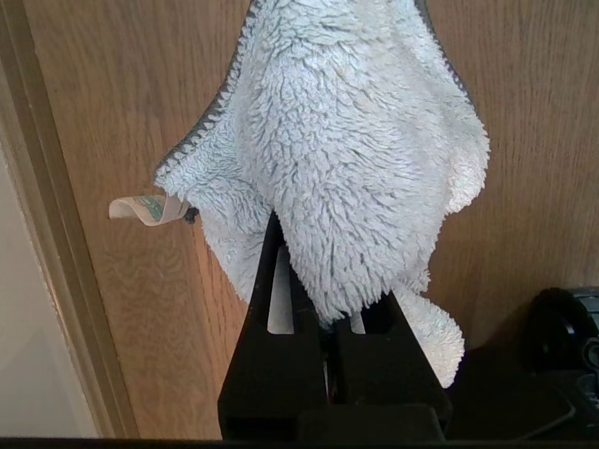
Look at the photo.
**Question:** Which one is less deep in the scene, the surface at (189, 370) or the pale skirting strip located at (45, 217)?
**Answer:** the pale skirting strip located at (45, 217)

**Question:** distance camera the surface at (507, 386)
Roughly is fine.
**Answer:** 38 centimetres

**Question:** Is the surface at (478, 231) more than 30 centimetres from where the picture was taken? Return a boolean.
**Answer:** true

**Question:** So how far away from us is the surface at (93, 177) in this picture? Roughly is fine.
**Answer:** 45 centimetres

**Question:** Next: the surface at (186, 390) or the surface at (44, 158), which is closer to the camera?
**Answer:** the surface at (44, 158)

**Question:** The surface at (495, 245) is how far from the camera? Roughly is fine.
**Answer:** 50 centimetres

